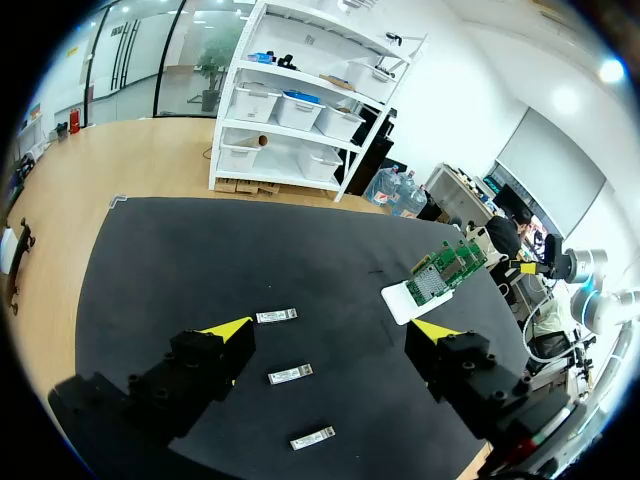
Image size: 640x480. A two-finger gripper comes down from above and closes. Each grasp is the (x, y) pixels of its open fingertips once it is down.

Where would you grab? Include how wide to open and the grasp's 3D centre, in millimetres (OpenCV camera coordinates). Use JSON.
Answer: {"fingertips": [[285, 362], [294, 387]], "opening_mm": 36, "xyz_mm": [-50, 164, 225]}

